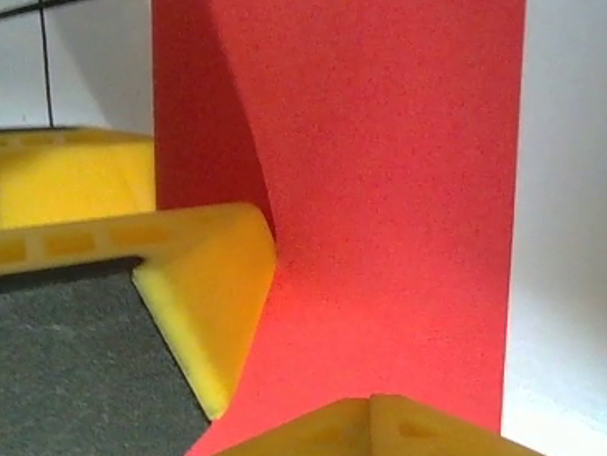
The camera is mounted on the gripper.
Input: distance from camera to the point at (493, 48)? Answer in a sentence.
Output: I'd say 10.5 cm.
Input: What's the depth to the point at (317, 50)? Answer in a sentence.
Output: I'd say 13.7 cm.
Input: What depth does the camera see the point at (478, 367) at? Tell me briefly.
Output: About 11.9 cm from the camera.
